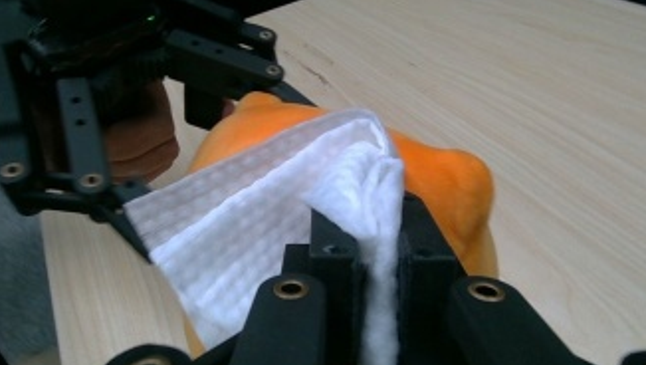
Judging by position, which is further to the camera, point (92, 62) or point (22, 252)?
point (22, 252)

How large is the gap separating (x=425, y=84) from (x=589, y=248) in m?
0.199

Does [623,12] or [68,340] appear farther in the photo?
[623,12]

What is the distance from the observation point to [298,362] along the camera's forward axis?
0.179 feet

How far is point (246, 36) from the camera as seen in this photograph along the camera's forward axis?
188mm

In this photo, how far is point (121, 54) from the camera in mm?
170

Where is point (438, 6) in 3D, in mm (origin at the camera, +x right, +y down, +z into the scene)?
(133, -202, 498)

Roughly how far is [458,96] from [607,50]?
0.153 m

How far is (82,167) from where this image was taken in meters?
0.135

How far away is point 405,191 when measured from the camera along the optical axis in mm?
109

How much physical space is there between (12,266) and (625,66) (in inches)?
56.94

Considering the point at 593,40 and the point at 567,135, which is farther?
the point at 593,40

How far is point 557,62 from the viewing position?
38.7 centimetres

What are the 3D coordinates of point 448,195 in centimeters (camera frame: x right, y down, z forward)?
(3.5, 0.4, 12.1)

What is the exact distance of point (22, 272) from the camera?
3.856 feet

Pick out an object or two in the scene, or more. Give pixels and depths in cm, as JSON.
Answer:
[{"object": "toy", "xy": [440, 183], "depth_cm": 12.3}, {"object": "white textured wipe", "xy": [268, 213], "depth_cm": 10.8}]

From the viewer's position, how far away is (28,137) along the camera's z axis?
138 mm

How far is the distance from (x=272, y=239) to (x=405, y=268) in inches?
1.58
